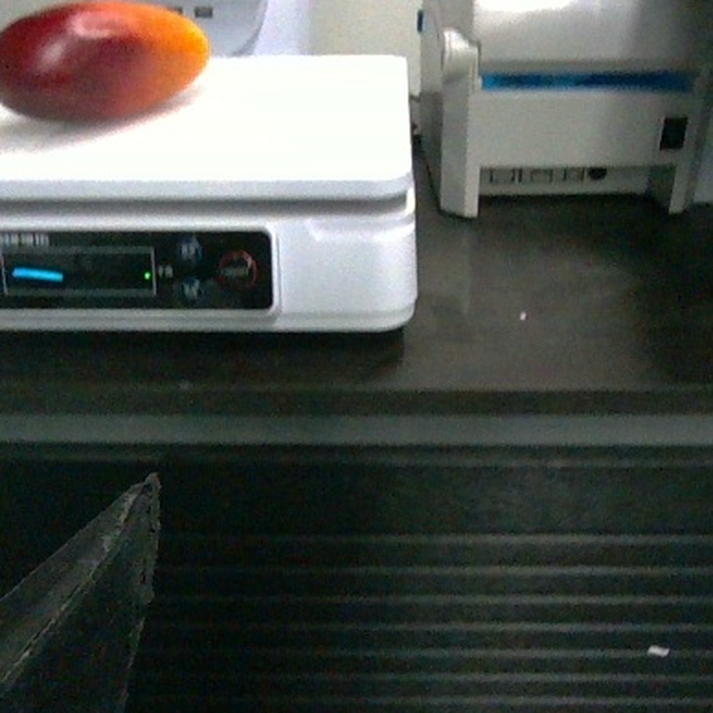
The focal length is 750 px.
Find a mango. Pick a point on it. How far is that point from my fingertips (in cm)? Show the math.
Where the fingertips would meet: at (449, 504), depth ≈ 10.1 cm
Mango: at (96, 59), depth ≈ 35.5 cm
Forward = object depth - fingertip depth = 35.5 - 10.1 = 25.4 cm
Right of the fingertips ≈ -14.6 cm
Down from the fingertips ≈ -15.6 cm
Total distance = √(forward² + right² + down²) = √(25.4² + (-14.6)² + (-15.6)²) = 33.2 cm
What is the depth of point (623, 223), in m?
0.494
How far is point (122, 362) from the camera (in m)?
0.343
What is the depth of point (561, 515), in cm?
35.9
